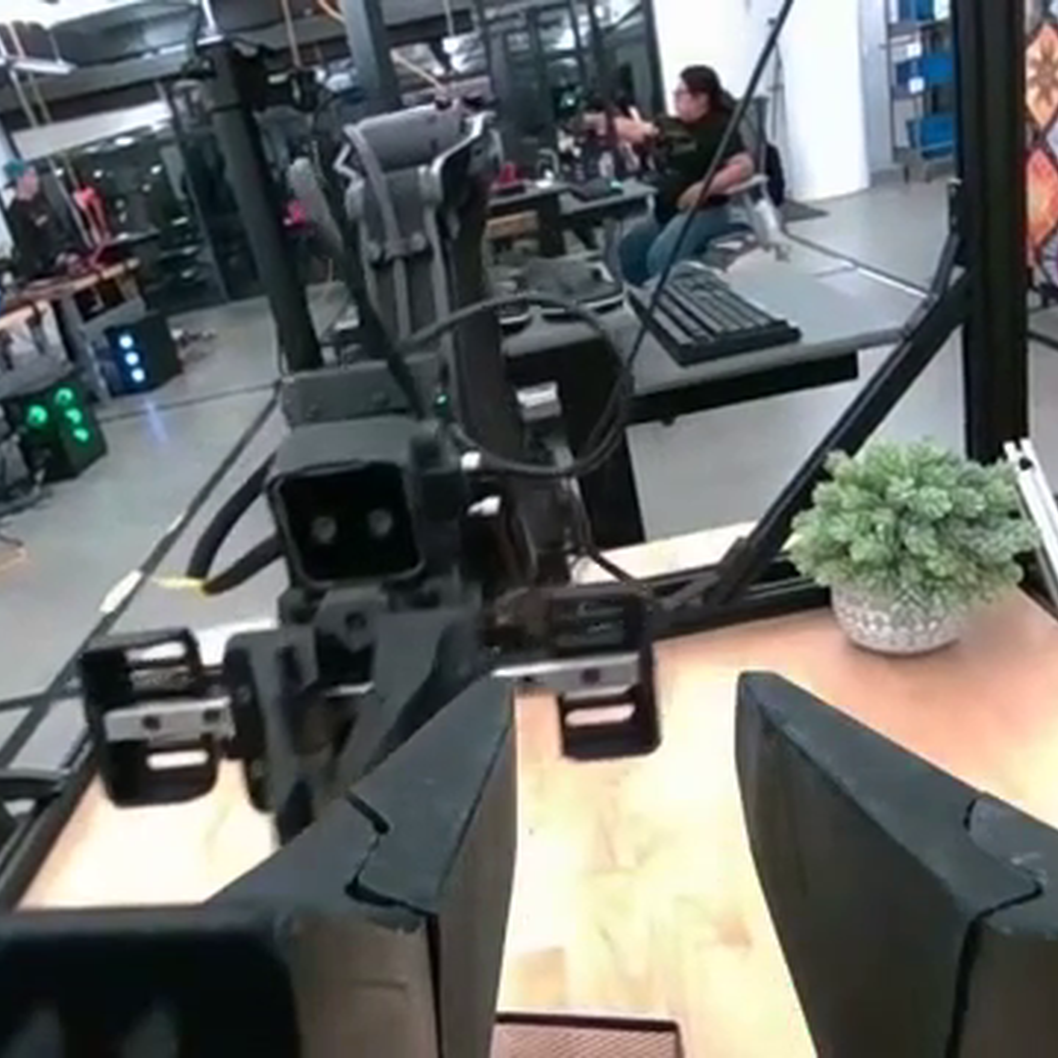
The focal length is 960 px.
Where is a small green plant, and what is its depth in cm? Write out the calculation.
Location: (918, 533)
Opposite edges: (811, 506), (1031, 542)
Span in pixels = sqrt((1031 - 811)^2 + (542 - 506)^2) = 223 px
Actual span ≈ 14.0 cm
Distance from the camera = focal length * actual span / span in pixels = 960 * 14.0 / 223 = 60.3 cm
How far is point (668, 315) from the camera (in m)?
1.365
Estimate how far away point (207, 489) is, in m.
4.197
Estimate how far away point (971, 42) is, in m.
0.602
